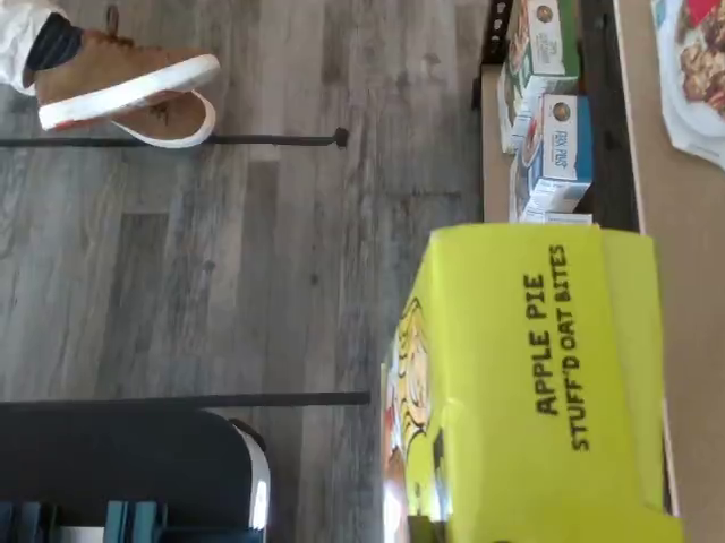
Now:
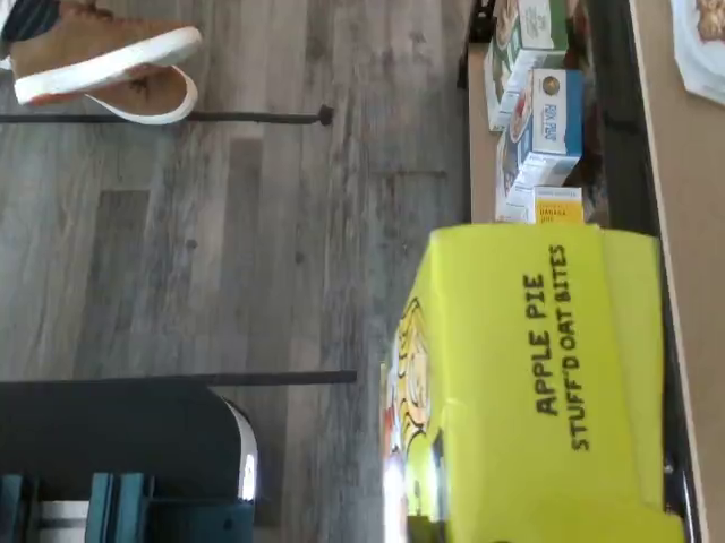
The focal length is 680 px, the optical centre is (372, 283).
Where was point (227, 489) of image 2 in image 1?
[237, 517]
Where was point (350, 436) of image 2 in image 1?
[364, 457]
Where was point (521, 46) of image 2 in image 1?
[532, 72]
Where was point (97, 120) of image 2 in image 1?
[119, 144]
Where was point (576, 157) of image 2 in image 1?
[586, 184]
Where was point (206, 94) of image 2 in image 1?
[225, 117]
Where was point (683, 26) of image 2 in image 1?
[669, 81]
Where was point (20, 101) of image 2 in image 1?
[45, 127]
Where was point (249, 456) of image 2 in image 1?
[261, 483]
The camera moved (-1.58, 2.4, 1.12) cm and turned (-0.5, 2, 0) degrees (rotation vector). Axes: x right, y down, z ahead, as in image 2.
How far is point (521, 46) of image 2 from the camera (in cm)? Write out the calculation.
Match in image 1: (532, 72)
Lens distortion: small
Corrected for the turn = (532, 72) rotated by (0.5, -2, 0) degrees = (508, 67)
Parallax in y = 67 - 46 = 21 px
Pixels from centre = 67 - 283 = -216 px
Depth = (focal length × move down - pixels from centre × move ahead) / parallax = (680 × 2.4 - (-216) × 1.12) / 21 = (1632 - (-241.92)) / 21 = 1873.92 / 21 = 89.2 cm
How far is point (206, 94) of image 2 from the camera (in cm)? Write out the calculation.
Match in image 1: (225, 117)
Lens distortion: small
Corrected for the turn = (225, 117) rotated by (0.5, -2, 0) degrees = (200, 109)
Parallax in y = 109 - 94 = 15 px
Pixels from centre = 109 - 283 = -174 px
Depth = (focal length × move down - pixels from centre × move ahead) / parallax = (680 × 2.4 - (-174) × 1.12) / 15 = (1632 - (-194.88)) / 15 = 1826.88 / 15 = 121.8 cm
